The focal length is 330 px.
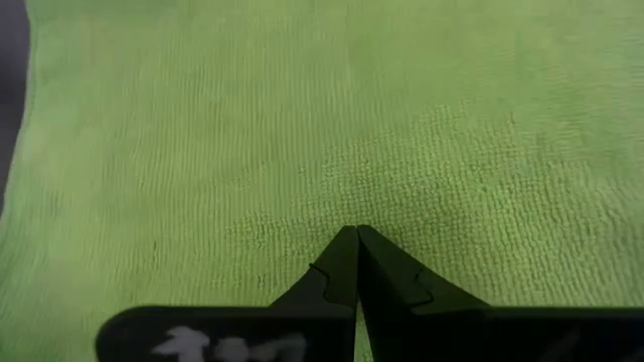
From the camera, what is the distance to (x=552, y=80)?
112mm

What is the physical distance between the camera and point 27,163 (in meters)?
0.14

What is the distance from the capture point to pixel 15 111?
0.519ft

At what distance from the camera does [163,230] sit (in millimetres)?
123

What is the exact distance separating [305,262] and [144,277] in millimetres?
62

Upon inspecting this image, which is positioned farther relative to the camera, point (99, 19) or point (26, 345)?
point (99, 19)

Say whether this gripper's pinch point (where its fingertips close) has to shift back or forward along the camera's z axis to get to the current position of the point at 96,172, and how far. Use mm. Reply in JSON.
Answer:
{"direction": "forward", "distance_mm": 24}

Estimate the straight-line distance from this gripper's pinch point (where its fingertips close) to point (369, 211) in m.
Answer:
0.01

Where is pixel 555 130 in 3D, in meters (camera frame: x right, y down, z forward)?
(0.077, -0.018, 0.107)

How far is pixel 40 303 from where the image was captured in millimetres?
125

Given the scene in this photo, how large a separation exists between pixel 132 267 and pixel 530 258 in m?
0.14

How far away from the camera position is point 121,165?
0.13m

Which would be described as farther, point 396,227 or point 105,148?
point 105,148

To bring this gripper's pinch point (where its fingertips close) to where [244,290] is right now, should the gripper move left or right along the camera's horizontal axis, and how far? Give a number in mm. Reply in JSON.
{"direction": "left", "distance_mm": 38}

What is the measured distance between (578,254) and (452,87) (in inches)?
2.62

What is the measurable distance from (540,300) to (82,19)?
22.2cm

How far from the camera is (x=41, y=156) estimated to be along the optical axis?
140 mm

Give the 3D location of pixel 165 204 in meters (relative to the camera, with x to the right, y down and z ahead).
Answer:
(-0.061, 0.008, 0.125)

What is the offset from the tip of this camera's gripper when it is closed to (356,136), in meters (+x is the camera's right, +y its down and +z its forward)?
(0.001, -0.036, 0.008)

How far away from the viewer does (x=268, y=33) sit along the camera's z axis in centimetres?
13.6

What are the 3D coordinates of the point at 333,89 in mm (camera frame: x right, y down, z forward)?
(4, -36, 123)

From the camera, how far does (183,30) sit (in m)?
0.14

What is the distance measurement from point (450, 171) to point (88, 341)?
146 millimetres

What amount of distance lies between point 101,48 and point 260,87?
84mm

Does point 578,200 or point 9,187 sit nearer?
point 578,200
